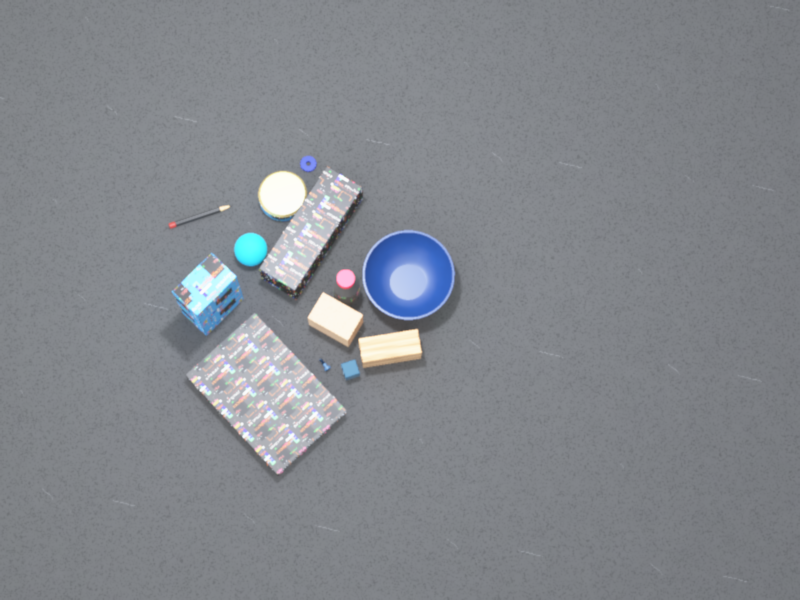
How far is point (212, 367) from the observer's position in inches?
117.55

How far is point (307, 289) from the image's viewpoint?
304.6 cm

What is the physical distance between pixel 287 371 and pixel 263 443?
131 mm

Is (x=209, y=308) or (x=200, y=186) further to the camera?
(x=200, y=186)

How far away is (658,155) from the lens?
3.11 metres

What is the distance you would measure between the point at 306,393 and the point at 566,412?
0.45 metres

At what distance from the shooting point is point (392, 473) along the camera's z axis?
2.97 meters

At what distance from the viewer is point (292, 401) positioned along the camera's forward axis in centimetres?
297.4

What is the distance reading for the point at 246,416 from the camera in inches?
116.80

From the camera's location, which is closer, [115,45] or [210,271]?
[210,271]

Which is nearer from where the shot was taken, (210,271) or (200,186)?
(210,271)

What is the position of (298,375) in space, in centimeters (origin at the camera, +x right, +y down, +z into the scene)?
(-17.4, 13.0, 298.4)

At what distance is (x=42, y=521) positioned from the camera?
9.672 feet

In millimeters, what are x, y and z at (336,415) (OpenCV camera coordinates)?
(-108, 197, 2969)

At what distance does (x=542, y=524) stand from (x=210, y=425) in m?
0.59

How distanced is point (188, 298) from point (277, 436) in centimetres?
28.6

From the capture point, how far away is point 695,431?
9.831ft
